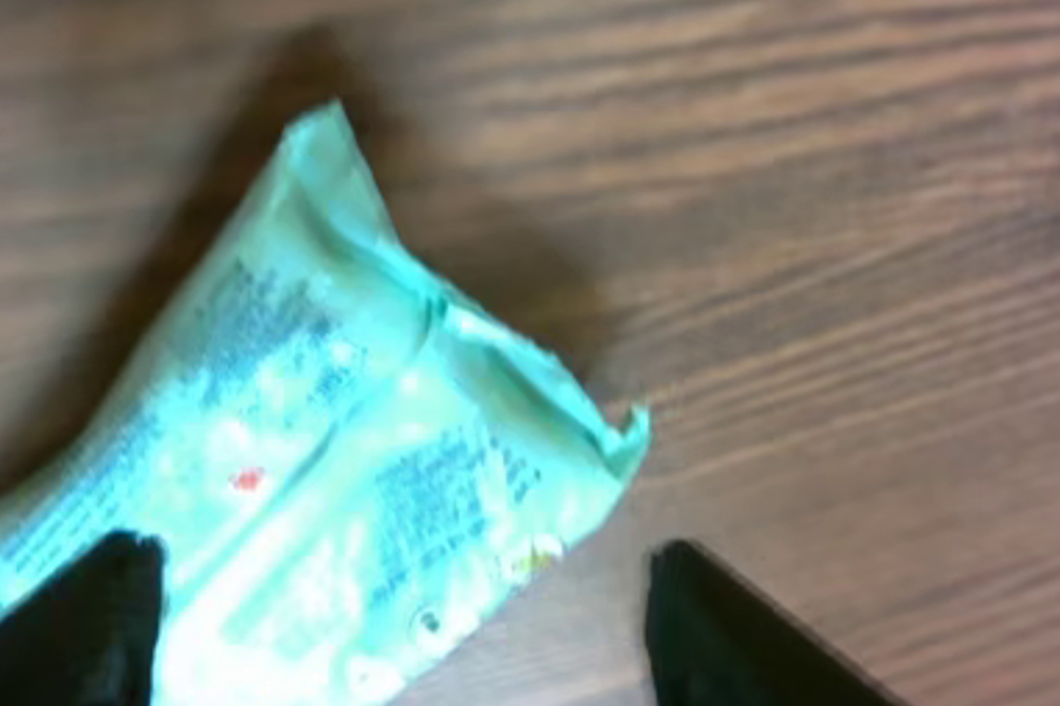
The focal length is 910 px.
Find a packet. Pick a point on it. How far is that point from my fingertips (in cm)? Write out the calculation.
Where the fingertips would meet: at (408, 583), depth ≈ 9.5 cm
Packet: at (357, 451), depth ≈ 13.3 cm
Forward = object depth - fingertip depth = 13.3 - 9.5 = 3.8 cm
Right of the fingertips ≈ -0.8 cm
Down from the fingertips ≈ -0.5 cm
Straight-line distance = sqrt(forward^2 + right^2 + down^2) = sqrt(3.8^2 + (-0.8)^2 + (-0.5)^2) = 3.9 cm
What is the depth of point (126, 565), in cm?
8.5
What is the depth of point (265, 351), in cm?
12.6
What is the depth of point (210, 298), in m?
0.128
